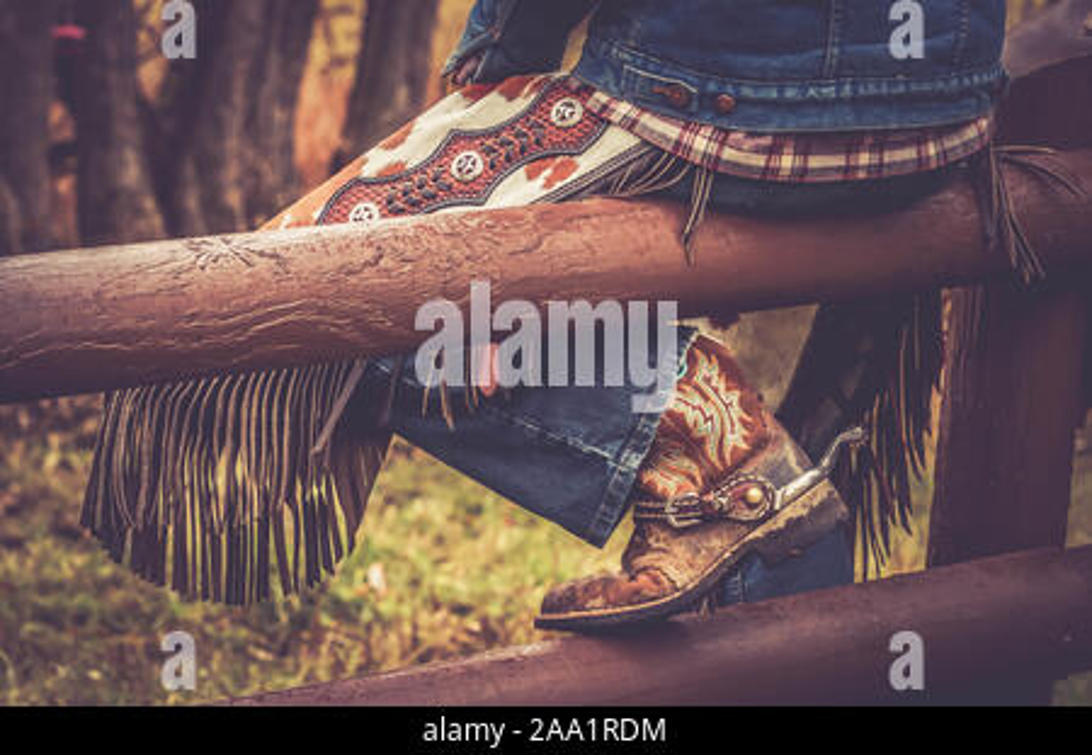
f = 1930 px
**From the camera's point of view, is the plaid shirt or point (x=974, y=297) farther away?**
point (x=974, y=297)

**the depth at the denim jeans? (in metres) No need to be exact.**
1.7 m

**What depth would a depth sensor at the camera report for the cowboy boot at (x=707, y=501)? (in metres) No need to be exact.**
1.8 m

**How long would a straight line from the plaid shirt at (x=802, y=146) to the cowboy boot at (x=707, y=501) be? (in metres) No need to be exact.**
0.3 m

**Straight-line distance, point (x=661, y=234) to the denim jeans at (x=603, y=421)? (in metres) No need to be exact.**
0.2 m

